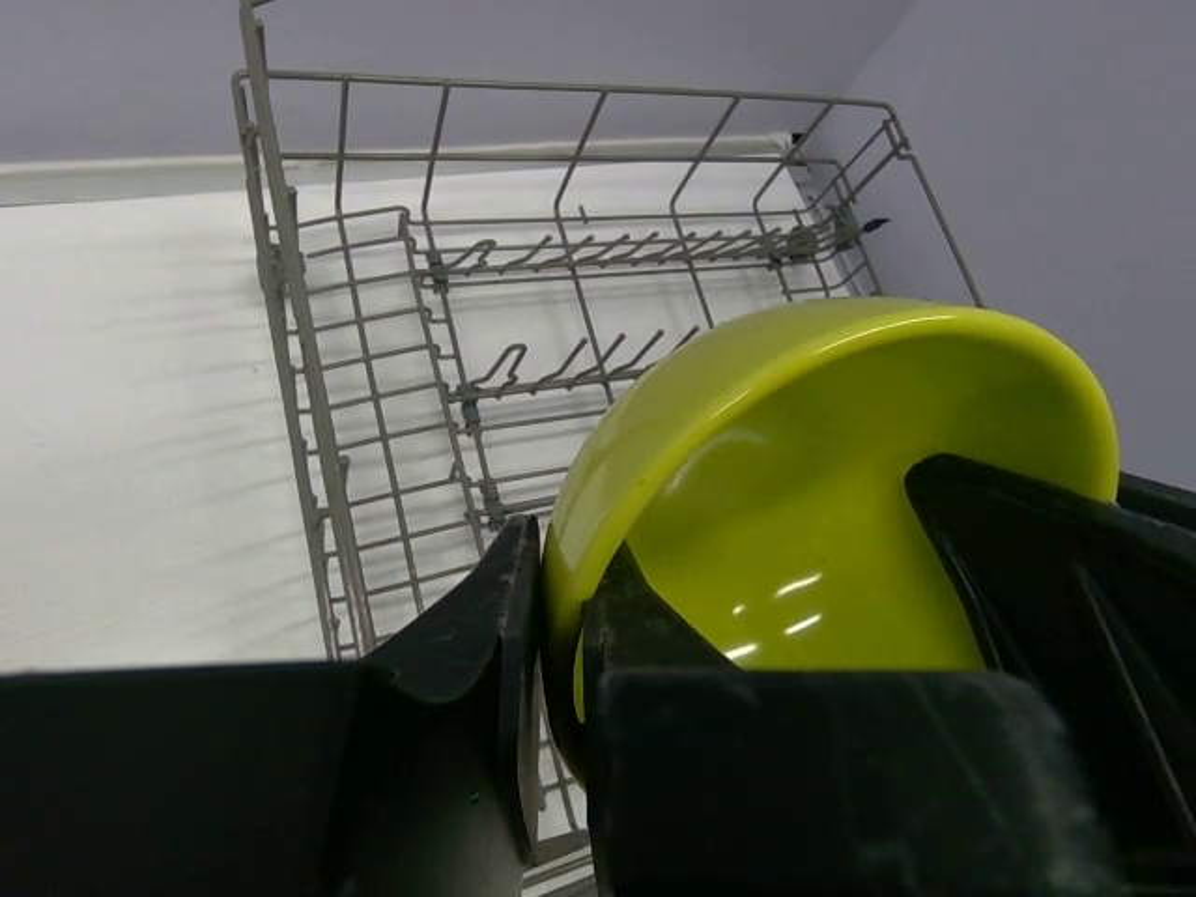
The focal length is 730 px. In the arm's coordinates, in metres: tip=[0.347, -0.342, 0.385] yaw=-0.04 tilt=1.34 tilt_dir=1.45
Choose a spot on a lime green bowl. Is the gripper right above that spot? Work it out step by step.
Lime green bowl: at (754, 458)
Spot straight below the gripper: (574, 538)
Gap right in the image: about 0.039 m
Gap up in the image: about 0.021 m
Image right, in the arm's axes = (cos(yaw), sin(yaw)) = (cos(-0.04), sin(-0.04)) = (0.999, -0.040)
Image up, in the arm's axes = (-sin(yaw), cos(yaw)) = (0.040, 0.999)
Move = gap right * image right + gap up * image up = 0.039 * (0.999, -0.040) + 0.021 * (0.040, 0.999) = (0.040, 0.019) m
Goal = tip + move = (0.347, -0.342) + (0.040, 0.019) = (0.387, -0.323) m
Distance to move = sqrt(0.040^2 + 0.019^2) = 0.044 m
Lined up (within 0.02 m)? 0.044 >= 0.02, so no
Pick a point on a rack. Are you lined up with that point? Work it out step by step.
Rack: at (471, 298)
Spot straight below the gripper: (574, 538)
Gap right in the image: about 0.016 m (measured in the arm's xy plane; from this camera angle, the point appears left of the landing spot)
Gap up in the image: about 0.304 m
Image right, in the arm's axes = (cos(yaw), sin(yaw)) = (cos(-0.04), sin(-0.04)) = (0.999, -0.040)
Image up, in the arm's axes = (-sin(yaw), cos(yaw)) = (0.040, 0.999)
Move = gap right * image right + gap up * image up = 0.016 * (0.999, -0.040) + 0.304 * (0.040, 0.999) = (0.028, 0.303) m
Goal = tip + move = (0.347, -0.342) + (0.028, 0.303) = (0.375, -0.039) m
Distance to move = sqrt(0.028^2 + 0.303^2) = 0.304 m
Lined up (within 0.02 m)? 0.304 >= 0.02, so no
